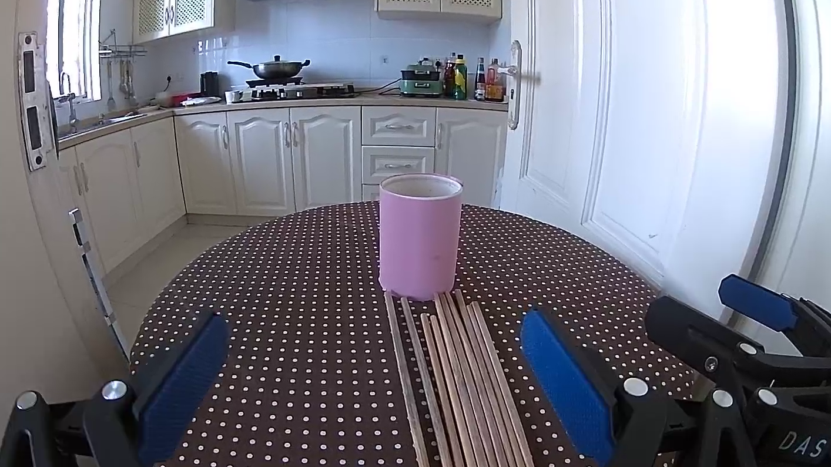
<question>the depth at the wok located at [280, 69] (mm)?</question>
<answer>Around 1865 mm</answer>
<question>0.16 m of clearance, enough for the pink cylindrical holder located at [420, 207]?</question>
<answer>Yes</answer>
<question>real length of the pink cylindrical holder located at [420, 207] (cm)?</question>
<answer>Around 11.7 cm</answer>
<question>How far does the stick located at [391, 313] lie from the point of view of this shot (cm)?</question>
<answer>Around 29.8 cm</answer>
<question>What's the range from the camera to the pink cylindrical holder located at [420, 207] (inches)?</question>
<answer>Around 11.3 in</answer>
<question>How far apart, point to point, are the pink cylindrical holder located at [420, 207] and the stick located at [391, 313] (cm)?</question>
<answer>Around 9.3 cm</answer>
